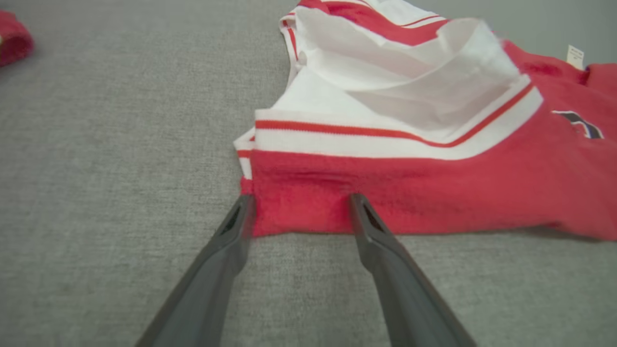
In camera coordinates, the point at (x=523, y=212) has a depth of 114 mm.
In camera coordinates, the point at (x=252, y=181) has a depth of 108 mm.
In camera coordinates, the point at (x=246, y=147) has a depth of 114 mm.
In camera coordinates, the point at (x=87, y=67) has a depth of 132 mm.
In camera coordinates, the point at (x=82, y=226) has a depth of 89 mm.
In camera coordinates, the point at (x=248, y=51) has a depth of 167 mm.
